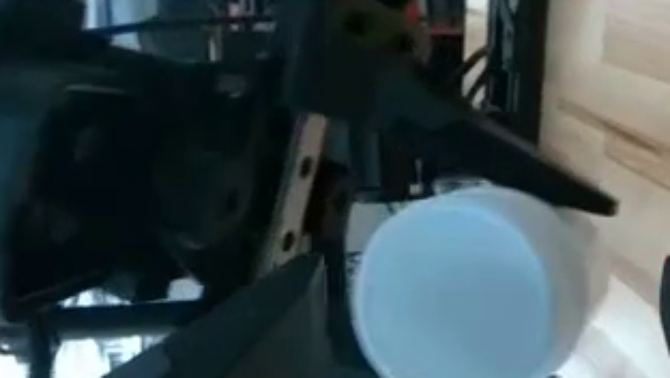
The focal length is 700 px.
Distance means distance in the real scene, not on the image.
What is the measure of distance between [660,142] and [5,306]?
0.342 m

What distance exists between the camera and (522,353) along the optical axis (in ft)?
0.358

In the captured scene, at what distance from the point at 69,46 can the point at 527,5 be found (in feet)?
1.354

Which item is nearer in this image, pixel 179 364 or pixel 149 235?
pixel 179 364

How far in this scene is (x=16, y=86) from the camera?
5.11 inches

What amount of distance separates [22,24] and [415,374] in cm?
9.4

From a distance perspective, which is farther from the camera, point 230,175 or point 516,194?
point 230,175

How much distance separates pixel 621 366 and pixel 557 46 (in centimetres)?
22.5

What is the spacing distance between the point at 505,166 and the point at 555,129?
1.226ft

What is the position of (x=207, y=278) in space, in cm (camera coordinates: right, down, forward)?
(-3.0, 2.2, 17.6)

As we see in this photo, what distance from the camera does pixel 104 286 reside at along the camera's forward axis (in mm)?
167

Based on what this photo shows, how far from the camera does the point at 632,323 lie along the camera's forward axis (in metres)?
0.413

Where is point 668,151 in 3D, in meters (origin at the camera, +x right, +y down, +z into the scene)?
(0.184, -0.021, 0.362)

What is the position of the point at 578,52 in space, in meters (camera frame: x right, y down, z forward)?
(0.166, -0.093, 0.452)

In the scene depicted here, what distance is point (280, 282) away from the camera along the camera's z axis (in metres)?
0.095

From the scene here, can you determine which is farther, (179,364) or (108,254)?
(108,254)

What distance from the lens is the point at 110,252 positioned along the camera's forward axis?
165 mm

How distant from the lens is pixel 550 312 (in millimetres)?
107

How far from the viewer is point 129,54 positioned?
0.536ft

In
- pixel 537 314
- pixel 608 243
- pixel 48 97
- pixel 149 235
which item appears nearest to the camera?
pixel 537 314

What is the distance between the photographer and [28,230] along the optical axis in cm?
13.4

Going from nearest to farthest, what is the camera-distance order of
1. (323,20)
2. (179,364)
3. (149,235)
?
(179,364), (323,20), (149,235)

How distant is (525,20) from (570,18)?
0.137 feet
